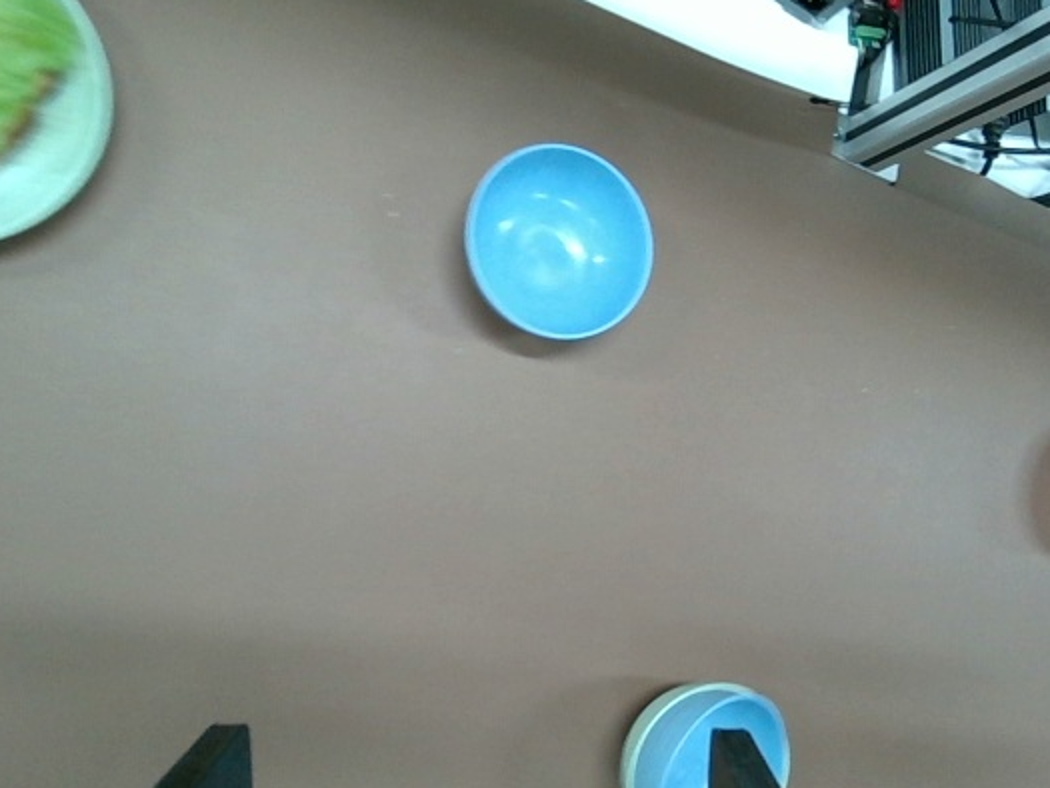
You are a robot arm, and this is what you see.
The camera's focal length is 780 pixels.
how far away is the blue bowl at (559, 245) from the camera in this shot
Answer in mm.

584

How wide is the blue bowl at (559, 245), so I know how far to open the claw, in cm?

13.6

